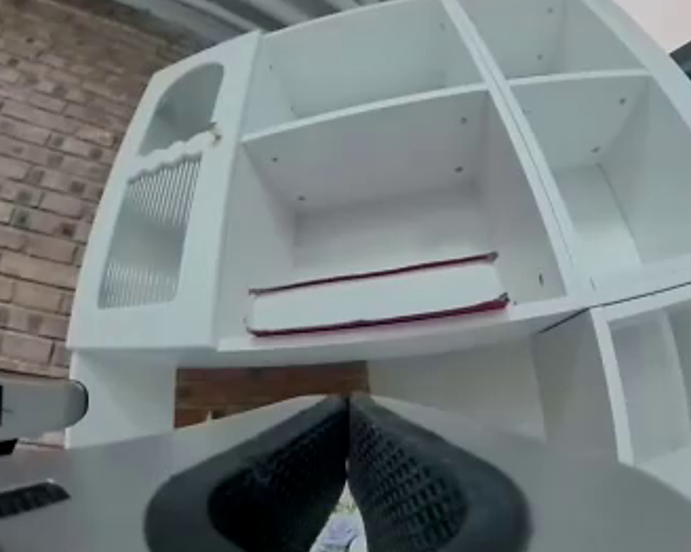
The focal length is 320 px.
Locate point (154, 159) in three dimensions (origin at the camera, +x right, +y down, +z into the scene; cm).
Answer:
(-35.1, -20.6, 50.6)

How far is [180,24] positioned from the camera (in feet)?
3.371

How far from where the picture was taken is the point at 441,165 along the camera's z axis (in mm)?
562

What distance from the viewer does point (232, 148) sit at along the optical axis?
45.4 cm

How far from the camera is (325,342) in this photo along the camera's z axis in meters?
0.338

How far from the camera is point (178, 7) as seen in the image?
3.157ft

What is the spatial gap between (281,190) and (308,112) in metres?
0.309

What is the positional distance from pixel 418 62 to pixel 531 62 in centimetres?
29.5

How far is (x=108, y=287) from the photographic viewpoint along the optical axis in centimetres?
44.9

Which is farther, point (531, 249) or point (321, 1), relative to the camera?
point (321, 1)

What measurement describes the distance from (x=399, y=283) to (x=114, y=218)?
50.5 cm

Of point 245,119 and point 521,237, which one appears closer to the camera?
point 521,237

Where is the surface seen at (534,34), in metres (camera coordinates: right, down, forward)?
(0.442, -0.547, 0.547)

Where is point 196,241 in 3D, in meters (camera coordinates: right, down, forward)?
(-0.203, -0.044, 0.410)

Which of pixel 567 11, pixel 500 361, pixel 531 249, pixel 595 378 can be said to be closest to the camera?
pixel 595 378

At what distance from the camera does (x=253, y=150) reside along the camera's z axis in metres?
0.498

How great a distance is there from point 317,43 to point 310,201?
1.191 ft

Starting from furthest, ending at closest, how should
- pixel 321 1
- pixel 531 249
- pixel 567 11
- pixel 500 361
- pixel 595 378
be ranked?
pixel 321 1
pixel 500 361
pixel 567 11
pixel 531 249
pixel 595 378

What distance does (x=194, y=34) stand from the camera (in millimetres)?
1077

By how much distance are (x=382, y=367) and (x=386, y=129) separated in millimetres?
802

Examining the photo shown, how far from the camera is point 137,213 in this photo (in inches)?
19.10

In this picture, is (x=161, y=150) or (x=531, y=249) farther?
(x=161, y=150)

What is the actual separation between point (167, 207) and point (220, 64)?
35.5 centimetres
